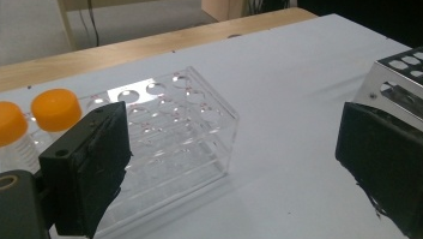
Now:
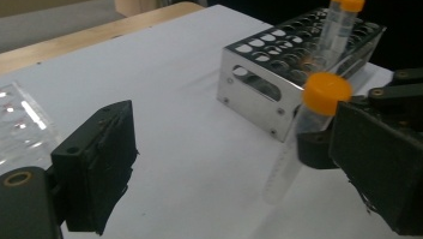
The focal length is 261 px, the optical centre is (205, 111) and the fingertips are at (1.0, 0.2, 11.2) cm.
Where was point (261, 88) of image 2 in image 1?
[416, 110]
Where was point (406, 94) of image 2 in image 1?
out of view
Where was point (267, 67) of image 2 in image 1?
out of view
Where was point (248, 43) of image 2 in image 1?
[402, 60]
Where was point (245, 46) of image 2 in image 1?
[399, 62]
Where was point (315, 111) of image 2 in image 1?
out of view
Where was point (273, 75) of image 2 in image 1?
out of view
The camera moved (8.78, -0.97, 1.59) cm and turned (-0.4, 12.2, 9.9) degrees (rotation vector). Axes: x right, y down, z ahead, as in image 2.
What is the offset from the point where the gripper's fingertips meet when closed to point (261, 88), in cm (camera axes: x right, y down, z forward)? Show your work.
Same point in image 1: (416, 110)
Lens distortion: small
Without the rotation = (416, 110) rotated by (0.4, -12.2, -9.9) degrees = (334, 81)
Parallax in x = 334 − 261 = 73 px
Pixels from centre = 334 − 205 = 129 px
Depth = (focal length × move right − pixels from centre × move ahead) / parallax = (261 × 8.78 − 129 × 1.59) / 73 = (2291.58 − 205.11) / 73 = 2086.47 / 73 = 28.6 cm
Right of the camera = (x − centre x) × depth / focal length = (261 − 205) × 28.6 / 261 = 6.1 cm
Down from the camera = (y − centre y) × depth / focal length = (88 − 111) × 28.6 / 261 = -2.5 cm
From the fingertips = (right, down, depth) − fingertips = (6.1, -2.5, 28.6) − (1.0, 0.2, 11.2) = (5.1, -2.7, 17.4) cm
Between the fingers? no
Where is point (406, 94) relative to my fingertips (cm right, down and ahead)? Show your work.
Same point in image 1: out of view, so can't triangulate
Depth ≈ 14.0 cm
Right of the camera = (x − centre x) × depth / focal length = (406 − 205) × 14.0 / 261 = 10.8 cm
Down from the camera = (y − centre y) × depth / focal length = (94 − 111) × 14.0 / 261 = -0.9 cm
From the fingertips = (right, down, depth) − fingertips = (10.8, -0.9, 14.0) − (1.0, 0.2, 11.2) = (9.8, -1.1, 2.8) cm
Between the fingers? no
